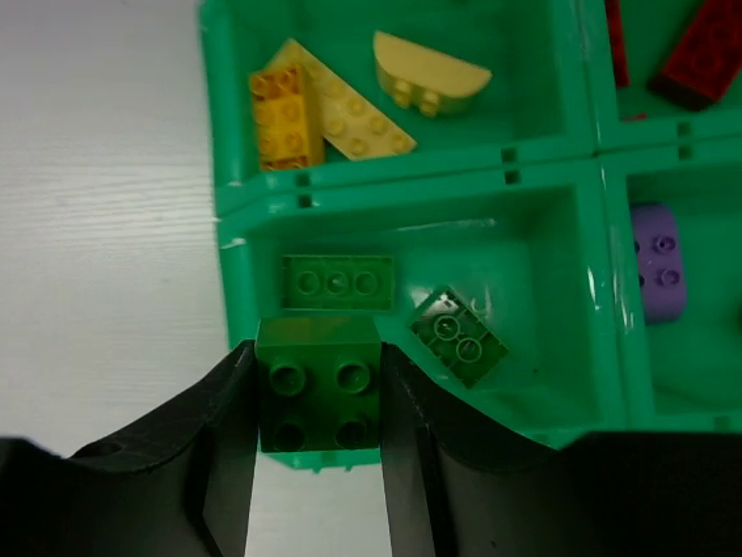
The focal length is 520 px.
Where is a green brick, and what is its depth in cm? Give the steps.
Position in the image: (317, 362)
Opposite edges: (317, 317), (320, 449)
Size in the image = sqrt((320 - 317)^2 + (449 - 317)^2) = 132 px
Actual size ≈ 3.4 cm
Distance from the camera = focal length * actual size / size in the image = 520 * 3.4 / 132 = 13.4 cm
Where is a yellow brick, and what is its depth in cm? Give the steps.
Position in the image: (355, 126)
Opposite edges: (322, 128), (353, 91)
Size in the image = sqrt((353 - 322)^2 + (128 - 91)^2) = 48 px
Actual size ≈ 2.7 cm
Distance from the camera = focal length * actual size / size in the image = 520 * 2.7 / 48 = 29.2 cm
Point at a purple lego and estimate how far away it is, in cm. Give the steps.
Position in the image: (653, 219)
Opposite edges: (651, 203), (668, 320)
Size in the image = sqrt((668 - 651)^2 + (320 - 203)^2) = 118 px
Actual size ≈ 5.7 cm
Distance from the camera = focal length * actual size / size in the image = 520 * 5.7 / 118 = 25.1 cm
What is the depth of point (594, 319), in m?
0.211
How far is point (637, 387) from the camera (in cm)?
20.7
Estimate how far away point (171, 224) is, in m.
0.313
